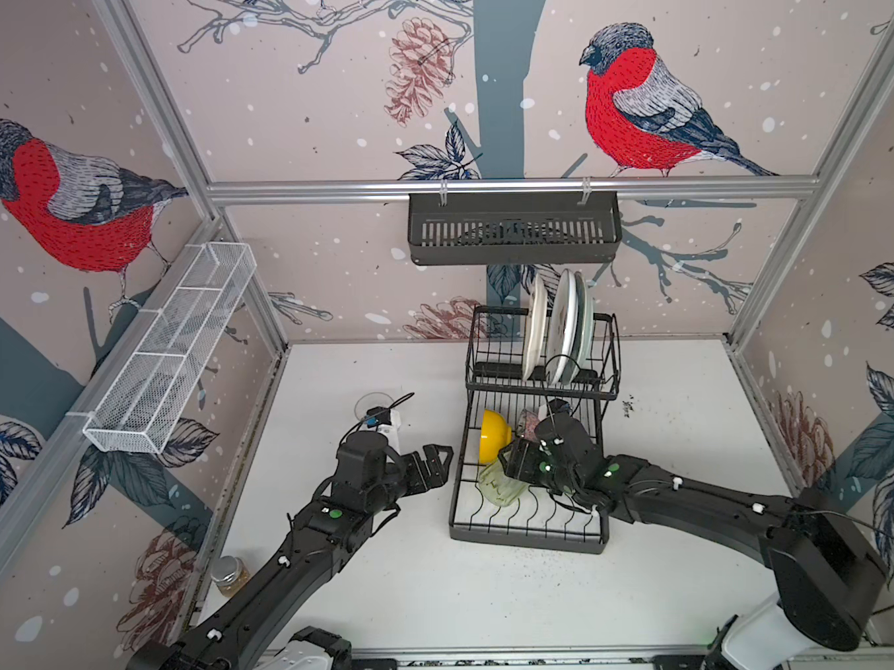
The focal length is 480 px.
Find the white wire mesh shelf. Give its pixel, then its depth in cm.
(178, 338), 81.1 cm
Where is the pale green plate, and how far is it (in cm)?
(585, 305), 75.4 cm
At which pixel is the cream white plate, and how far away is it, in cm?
(535, 327), 75.8 cm
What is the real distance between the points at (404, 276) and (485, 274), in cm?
19.3
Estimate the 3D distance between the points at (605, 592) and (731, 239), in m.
0.79
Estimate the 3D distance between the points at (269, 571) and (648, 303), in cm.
102.4
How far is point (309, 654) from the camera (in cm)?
62.2
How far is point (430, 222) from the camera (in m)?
0.96
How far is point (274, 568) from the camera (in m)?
0.52
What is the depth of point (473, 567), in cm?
87.3
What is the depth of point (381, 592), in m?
0.86
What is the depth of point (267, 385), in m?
1.22
